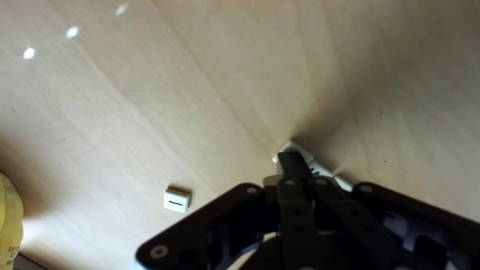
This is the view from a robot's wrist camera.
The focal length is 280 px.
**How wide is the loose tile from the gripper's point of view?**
1.9 centimeters

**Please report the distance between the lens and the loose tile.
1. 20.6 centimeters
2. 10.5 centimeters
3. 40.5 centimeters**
1

